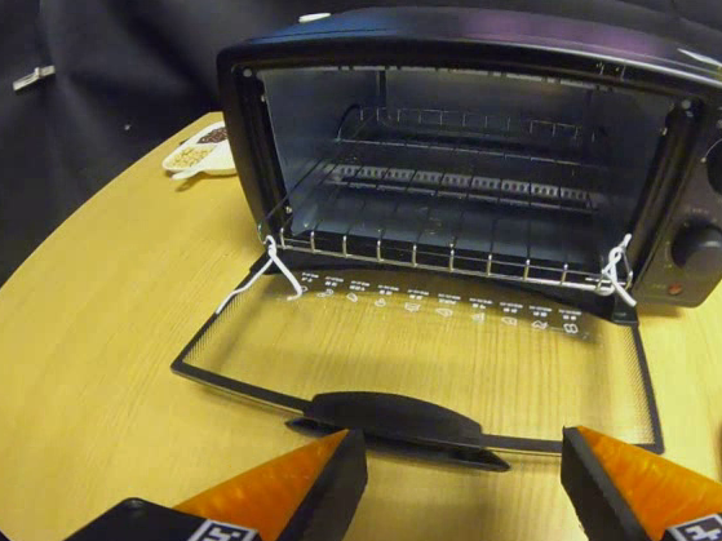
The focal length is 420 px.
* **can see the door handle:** Yes
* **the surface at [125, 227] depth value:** 40.3 cm
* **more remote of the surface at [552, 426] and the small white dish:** The small white dish
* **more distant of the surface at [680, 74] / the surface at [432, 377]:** The surface at [432, 377]
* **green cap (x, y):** No green cap in view
